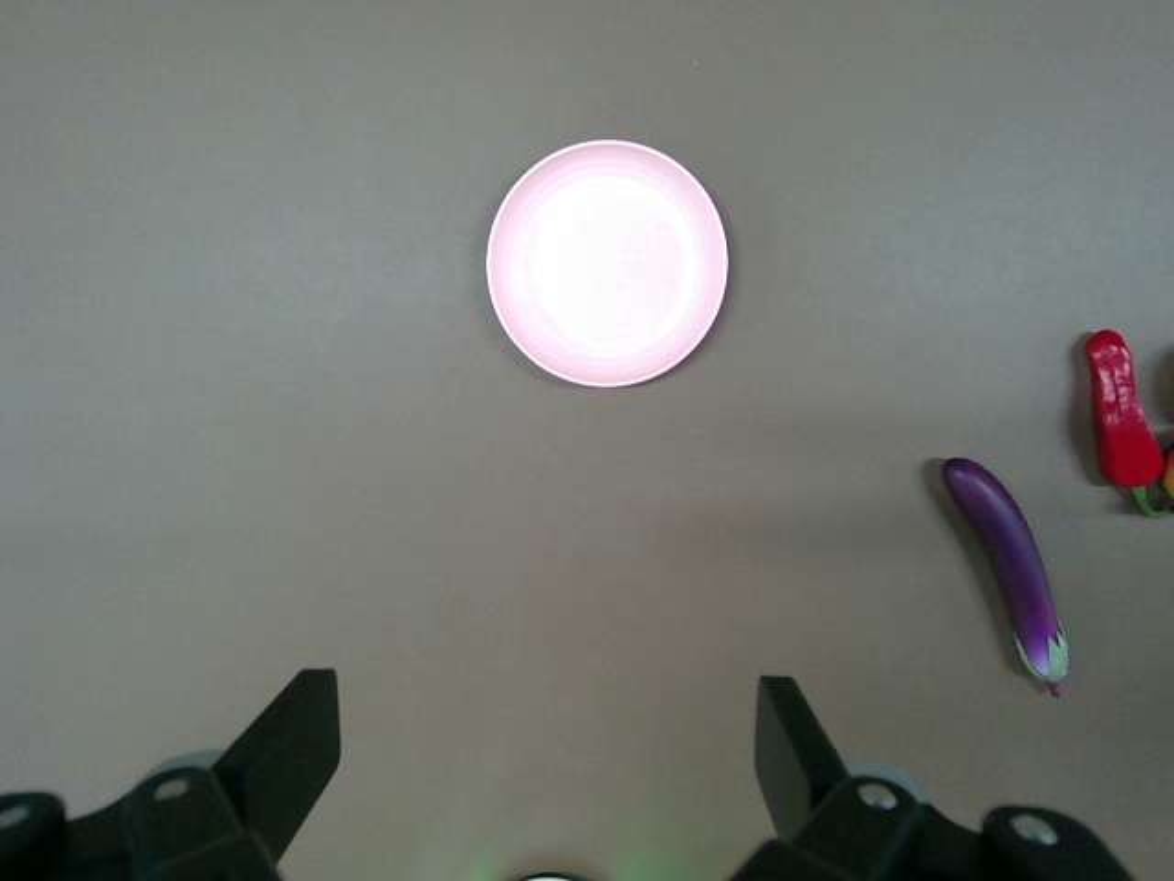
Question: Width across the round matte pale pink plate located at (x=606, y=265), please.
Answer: approximately 0.197 m

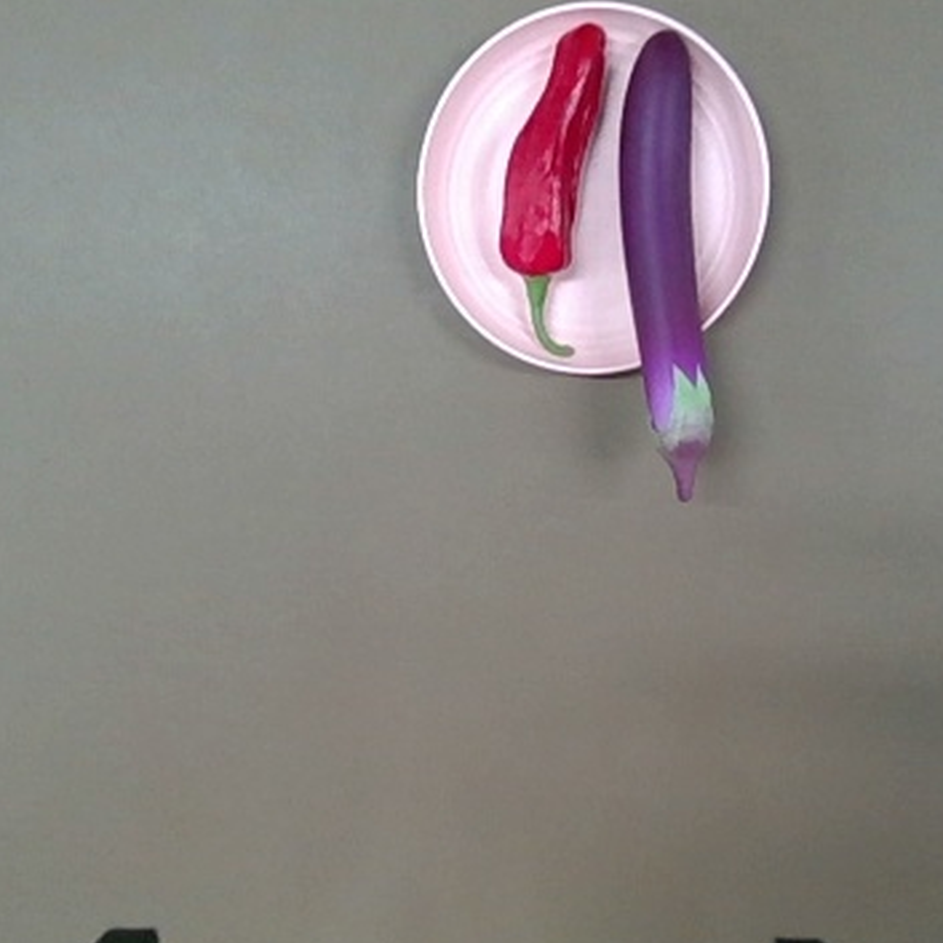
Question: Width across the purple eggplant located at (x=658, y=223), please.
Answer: approximately 0.036 m

